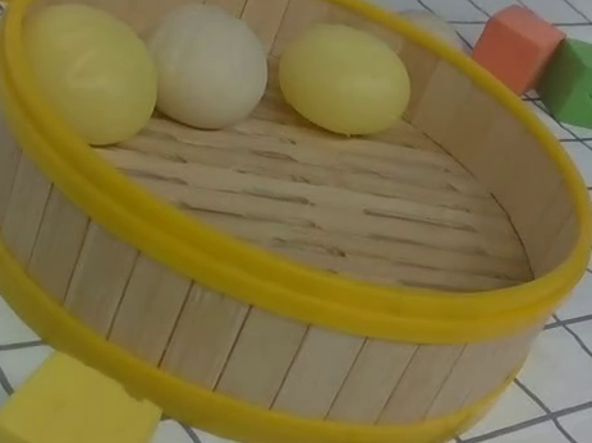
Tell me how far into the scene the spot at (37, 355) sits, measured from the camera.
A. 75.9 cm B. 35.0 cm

B. 35.0 cm

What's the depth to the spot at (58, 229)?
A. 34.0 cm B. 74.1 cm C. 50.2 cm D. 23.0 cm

A. 34.0 cm

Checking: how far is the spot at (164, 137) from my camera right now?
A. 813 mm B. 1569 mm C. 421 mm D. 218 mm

C. 421 mm

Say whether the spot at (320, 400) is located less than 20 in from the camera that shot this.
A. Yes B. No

A. Yes

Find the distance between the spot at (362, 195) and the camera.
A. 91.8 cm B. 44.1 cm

B. 44.1 cm

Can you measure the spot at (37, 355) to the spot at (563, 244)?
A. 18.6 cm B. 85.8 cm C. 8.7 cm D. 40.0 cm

A. 18.6 cm

